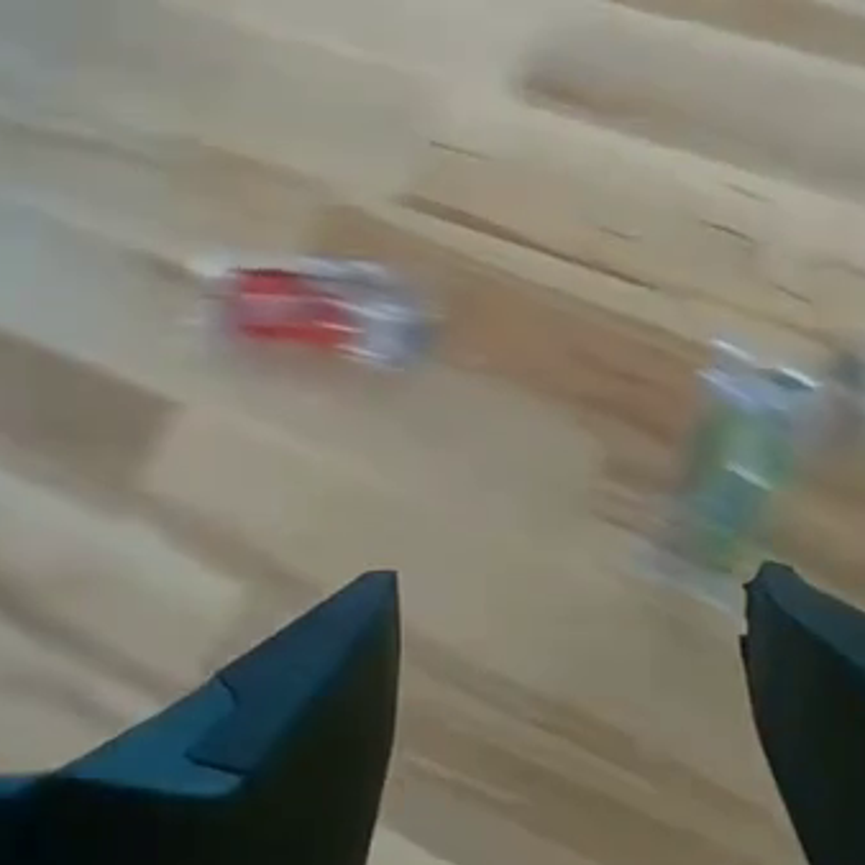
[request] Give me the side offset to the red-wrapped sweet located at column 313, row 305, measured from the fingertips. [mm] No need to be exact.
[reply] 73 mm left
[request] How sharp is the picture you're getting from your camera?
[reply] Blurry, with motion blur
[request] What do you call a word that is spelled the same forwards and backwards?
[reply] A word that reads the same in both directions is called a palindrome.
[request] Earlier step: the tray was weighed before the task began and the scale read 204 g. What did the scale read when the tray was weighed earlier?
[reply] The scale read 204 g.
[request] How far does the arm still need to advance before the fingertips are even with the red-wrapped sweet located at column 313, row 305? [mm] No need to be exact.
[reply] 177 mm
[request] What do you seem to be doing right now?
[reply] Moving to pick up small items
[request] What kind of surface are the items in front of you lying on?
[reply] A light wood-grain surface
